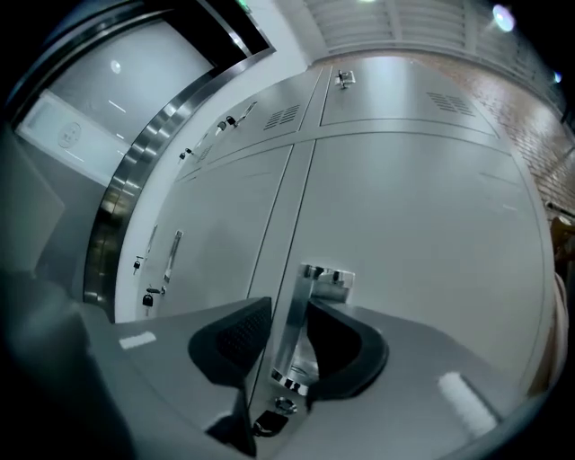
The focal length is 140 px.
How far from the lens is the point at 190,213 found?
9.61 inches

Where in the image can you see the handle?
(294, 314)

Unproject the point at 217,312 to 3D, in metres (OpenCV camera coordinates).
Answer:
(-0.041, 0.048, 0.066)

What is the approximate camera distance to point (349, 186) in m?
0.111

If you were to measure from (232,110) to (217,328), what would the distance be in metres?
0.747

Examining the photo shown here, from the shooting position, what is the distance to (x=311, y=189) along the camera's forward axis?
0.128m

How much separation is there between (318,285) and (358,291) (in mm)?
29

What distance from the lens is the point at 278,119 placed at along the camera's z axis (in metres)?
0.217

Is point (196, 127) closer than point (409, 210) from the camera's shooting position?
No

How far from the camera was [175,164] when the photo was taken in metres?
0.453

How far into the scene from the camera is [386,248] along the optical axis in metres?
0.083

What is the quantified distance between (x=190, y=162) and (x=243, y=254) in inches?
19.62

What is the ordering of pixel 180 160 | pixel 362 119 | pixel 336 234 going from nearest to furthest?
pixel 336 234
pixel 362 119
pixel 180 160

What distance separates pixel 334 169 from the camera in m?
0.124

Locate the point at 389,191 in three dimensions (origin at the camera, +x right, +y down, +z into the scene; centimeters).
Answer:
(8.1, -3.1, 9.3)

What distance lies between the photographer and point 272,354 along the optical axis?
0.094m

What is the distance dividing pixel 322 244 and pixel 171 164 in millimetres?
687
